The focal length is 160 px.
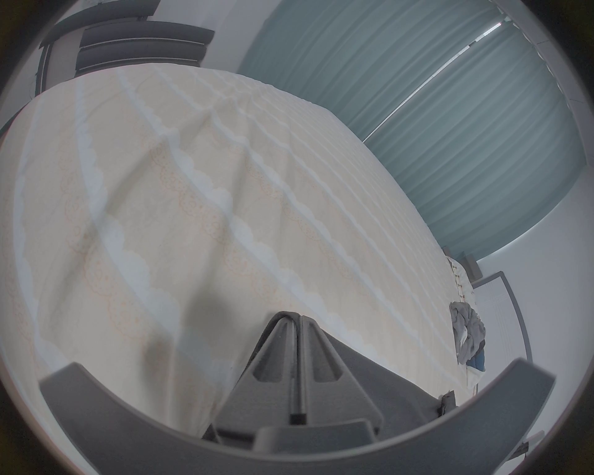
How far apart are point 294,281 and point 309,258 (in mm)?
30

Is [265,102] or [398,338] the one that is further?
[265,102]

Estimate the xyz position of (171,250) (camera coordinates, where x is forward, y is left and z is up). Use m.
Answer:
(0.079, 0.072, -0.007)

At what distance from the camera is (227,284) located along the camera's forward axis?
90mm

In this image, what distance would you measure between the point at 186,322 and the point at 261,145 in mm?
199

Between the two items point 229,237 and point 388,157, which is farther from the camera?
point 388,157

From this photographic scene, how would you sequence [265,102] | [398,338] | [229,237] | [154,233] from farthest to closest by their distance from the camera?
1. [265,102]
2. [398,338]
3. [229,237]
4. [154,233]

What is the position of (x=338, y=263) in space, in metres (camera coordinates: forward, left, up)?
(0.165, -0.045, -0.027)

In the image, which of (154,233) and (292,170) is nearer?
(154,233)

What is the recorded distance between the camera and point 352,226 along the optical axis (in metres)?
0.223

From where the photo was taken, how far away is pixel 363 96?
3.201 ft

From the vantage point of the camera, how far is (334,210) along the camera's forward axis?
0.693ft

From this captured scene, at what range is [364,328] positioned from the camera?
0.144 meters

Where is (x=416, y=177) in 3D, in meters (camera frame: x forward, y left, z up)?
(1.121, -1.036, 0.518)

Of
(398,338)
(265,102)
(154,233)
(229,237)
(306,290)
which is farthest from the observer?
(265,102)

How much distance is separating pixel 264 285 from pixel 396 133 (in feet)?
4.998

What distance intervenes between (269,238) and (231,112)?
0.208 m

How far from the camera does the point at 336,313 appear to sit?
13.3 centimetres

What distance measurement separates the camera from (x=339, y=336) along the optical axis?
12.3 cm

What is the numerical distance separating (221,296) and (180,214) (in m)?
0.059

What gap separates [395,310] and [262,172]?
9.70 inches

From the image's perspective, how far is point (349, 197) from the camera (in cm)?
26.7

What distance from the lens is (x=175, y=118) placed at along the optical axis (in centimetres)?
12.2
